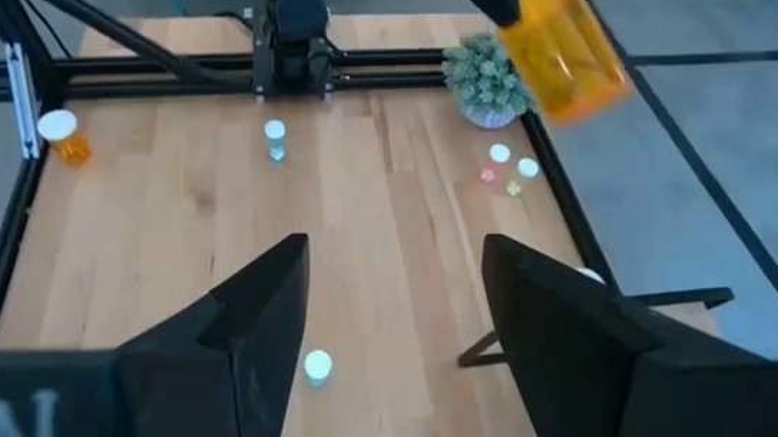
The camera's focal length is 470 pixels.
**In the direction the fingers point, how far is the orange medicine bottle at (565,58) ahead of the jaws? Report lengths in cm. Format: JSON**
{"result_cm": 12}

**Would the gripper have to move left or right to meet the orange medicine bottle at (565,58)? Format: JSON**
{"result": "right"}

